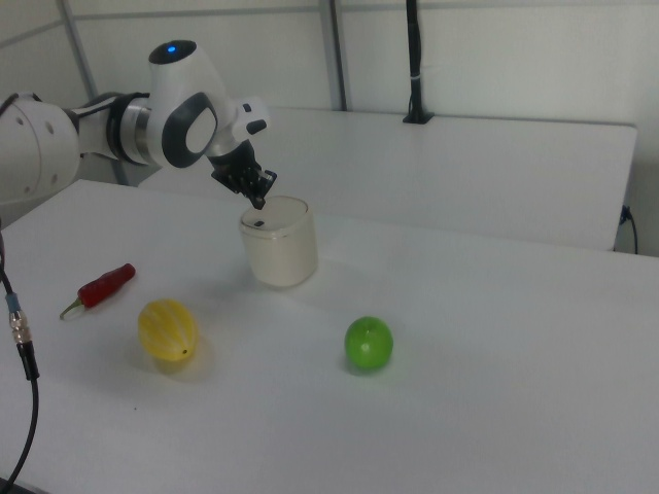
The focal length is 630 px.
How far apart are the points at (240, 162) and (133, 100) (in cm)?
20.1
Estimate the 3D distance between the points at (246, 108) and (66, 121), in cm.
35.1
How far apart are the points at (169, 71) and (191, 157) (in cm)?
12.0
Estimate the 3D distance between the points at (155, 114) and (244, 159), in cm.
20.2
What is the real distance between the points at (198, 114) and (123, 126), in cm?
10.7
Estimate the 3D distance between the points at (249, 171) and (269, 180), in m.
0.037
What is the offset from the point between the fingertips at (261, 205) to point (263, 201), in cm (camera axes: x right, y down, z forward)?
0.6, -0.6, -2.0
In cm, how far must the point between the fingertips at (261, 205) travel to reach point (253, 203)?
2.2
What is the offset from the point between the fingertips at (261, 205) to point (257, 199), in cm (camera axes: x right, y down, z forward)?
-0.2, -0.9, -3.1
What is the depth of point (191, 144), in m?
0.872
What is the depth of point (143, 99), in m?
0.891
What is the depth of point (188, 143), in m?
0.868
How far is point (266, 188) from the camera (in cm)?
107.7
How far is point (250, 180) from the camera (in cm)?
107.7
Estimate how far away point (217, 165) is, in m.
1.023
